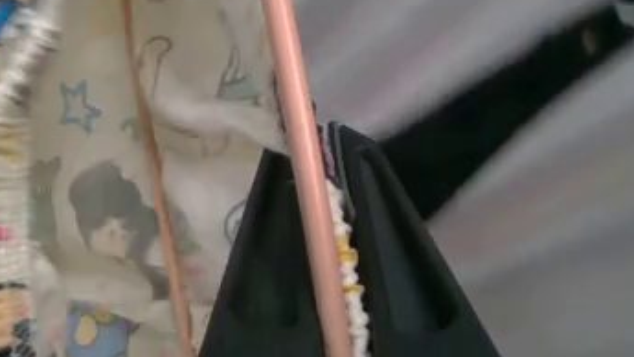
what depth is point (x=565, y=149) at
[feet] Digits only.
4.2
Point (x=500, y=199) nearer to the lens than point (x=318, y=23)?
Yes
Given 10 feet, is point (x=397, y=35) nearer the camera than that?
Yes
